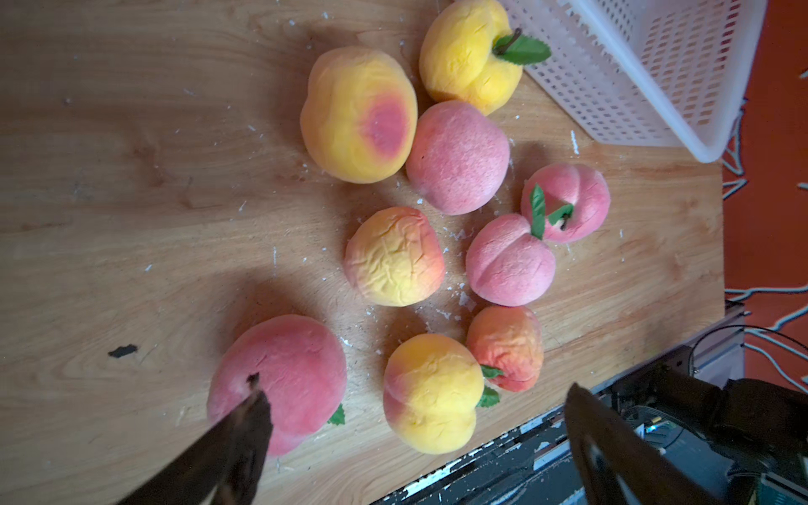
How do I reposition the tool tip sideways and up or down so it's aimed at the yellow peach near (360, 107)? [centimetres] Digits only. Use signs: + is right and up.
-2.7, 8.0
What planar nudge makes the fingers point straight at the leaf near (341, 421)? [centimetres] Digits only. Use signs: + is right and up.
-4.9, -11.3
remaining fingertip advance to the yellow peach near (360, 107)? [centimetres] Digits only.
11.3
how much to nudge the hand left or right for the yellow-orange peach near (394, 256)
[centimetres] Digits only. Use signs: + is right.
-0.9
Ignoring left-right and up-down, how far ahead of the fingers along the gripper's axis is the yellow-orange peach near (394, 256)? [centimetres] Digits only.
9.6
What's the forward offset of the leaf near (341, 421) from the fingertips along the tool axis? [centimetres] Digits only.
6.7
